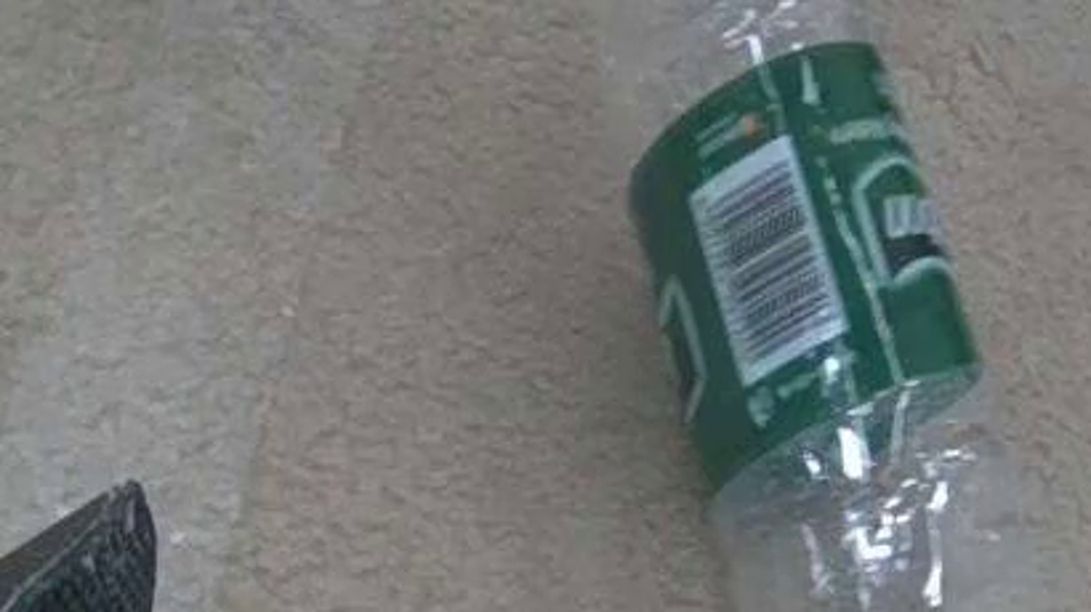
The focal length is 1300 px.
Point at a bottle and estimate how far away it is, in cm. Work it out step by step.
Position in the image: (882, 536)
Endpoints: (717, 536), (994, 441)
Span in the image = sqrt((994 - 717)^2 + (536 - 441)^2) = 293 px
Real span: about 5.5 cm
Distance = focal length * real span / span in the image = 1300 * 5.5 / 293 = 24.4 cm
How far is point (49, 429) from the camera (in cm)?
26.2
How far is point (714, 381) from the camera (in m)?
0.26
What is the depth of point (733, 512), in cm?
25.7
